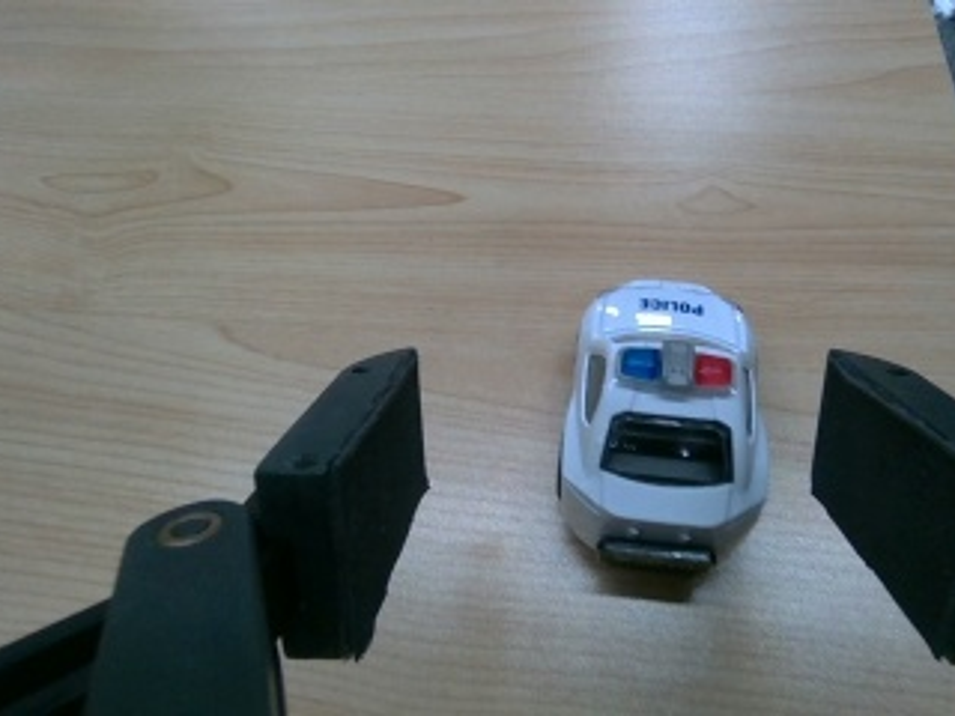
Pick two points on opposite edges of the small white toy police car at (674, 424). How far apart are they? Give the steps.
Real size ≈ 3.9 cm
Edge pixels: (567, 414), (766, 434)
Apparent size = √((766 - 567)² + (434 - 414)²) = 200 px
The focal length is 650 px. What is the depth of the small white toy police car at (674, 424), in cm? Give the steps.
Distance = focal length × real size / apparent size = 650 × 3.9 / 200 = 12.7 cm
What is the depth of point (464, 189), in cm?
19.4
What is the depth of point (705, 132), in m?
0.203
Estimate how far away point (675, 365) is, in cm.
11.8
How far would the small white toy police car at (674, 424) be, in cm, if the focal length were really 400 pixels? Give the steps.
Distance = focal length × real size / apparent size = 400 × 3.9 / 200 = 7.8 cm
